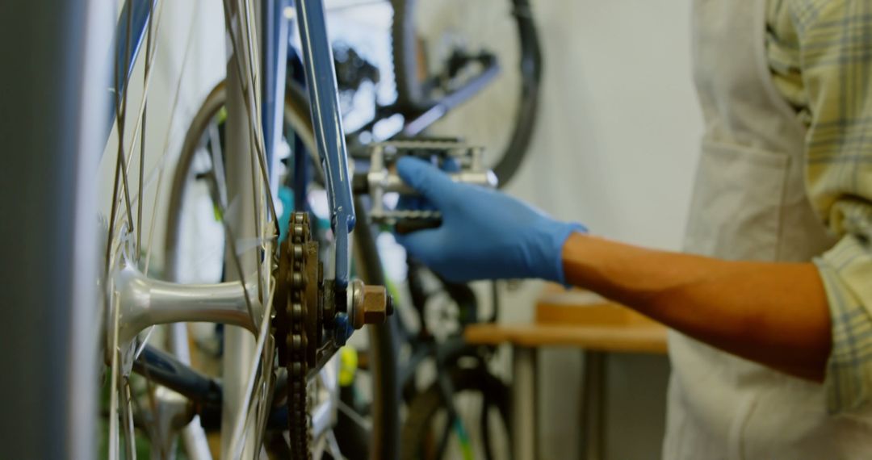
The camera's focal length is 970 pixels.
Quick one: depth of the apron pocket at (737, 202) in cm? 82.4 centimeters
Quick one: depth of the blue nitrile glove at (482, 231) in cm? 83.4 centimeters
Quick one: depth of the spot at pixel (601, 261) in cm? 76.9 centimeters
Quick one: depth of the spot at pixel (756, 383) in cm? 80.4 centimeters
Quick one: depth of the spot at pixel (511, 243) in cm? 82.3 centimeters
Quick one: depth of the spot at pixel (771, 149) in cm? 79.5 centimeters
